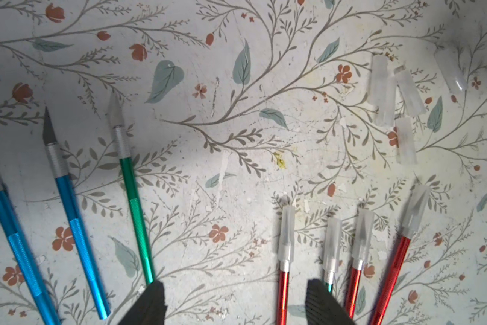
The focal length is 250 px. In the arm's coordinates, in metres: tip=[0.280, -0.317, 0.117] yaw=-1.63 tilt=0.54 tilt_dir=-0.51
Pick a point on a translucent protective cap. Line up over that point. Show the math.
Translucent protective cap: pixel (365, 220)
Where the gripper would land: (199, 222)
Error right in the picture ~ 0.140 m
Error up in the picture ~ -0.005 m
Picture right, in the arm's axes = (cos(yaw), sin(yaw)) = (cos(-1.63), sin(-1.63)) = (-0.059, -0.998)
Picture up, in the arm's axes = (-sin(yaw), cos(yaw)) = (0.998, -0.059)
Move = error right * picture right + error up * picture up = 0.140 * (-0.059, -0.998) + (-0.005) * (0.998, -0.059) = (-0.013, -0.139) m
Goal = tip + move = (0.280, -0.317) + (-0.013, -0.139) = (0.267, -0.456) m
Length of the move = sqrt((-0.013)**2 + (-0.139)**2) = 0.140 m
Lined up before the move (within 0.02 m)? 0.140 >= 0.02, so no
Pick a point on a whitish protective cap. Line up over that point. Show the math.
Whitish protective cap: pixel (420, 195)
Where the gripper would land: (199, 222)
Error right in the picture ~ 0.200 m
Error up in the picture ~ 0.012 m
Picture right, in the arm's axes = (cos(yaw), sin(yaw)) = (cos(-1.63), sin(-1.63)) = (-0.059, -0.998)
Picture up, in the arm's axes = (-sin(yaw), cos(yaw)) = (0.998, -0.059)
Move = error right * picture right + error up * picture up = 0.200 * (-0.059, -0.998) + 0.012 * (0.998, -0.059) = (0.000, -0.200) m
Goal = tip + move = (0.280, -0.317) + (0.000, -0.200) = (0.280, -0.517) m
Length of the move = sqrt(0.000**2 + (-0.200)**2) = 0.200 m
Lined up before the move (within 0.02 m)? 0.200 >= 0.02, so no
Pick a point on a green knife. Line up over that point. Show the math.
Green knife: pixel (117, 123)
Where the gripper would land: (199, 222)
Error right in the picture ~ -0.057 m
Error up in the picture ~ 0.069 m
Picture right, in the arm's axes = (cos(yaw), sin(yaw)) = (cos(-1.63), sin(-1.63)) = (-0.059, -0.998)
Picture up, in the arm's axes = (-sin(yaw), cos(yaw)) = (0.998, -0.059)
Move = error right * picture right + error up * picture up = -0.057 * (-0.059, -0.998) + 0.069 * (0.998, -0.059) = (0.072, 0.053) m
Goal = tip + move = (0.280, -0.317) + (0.072, 0.053) = (0.352, -0.264) m
Length of the move = sqrt(0.072**2 + 0.053**2) = 0.089 m
Lined up before the move (within 0.02 m)? 0.089 >= 0.02, so no
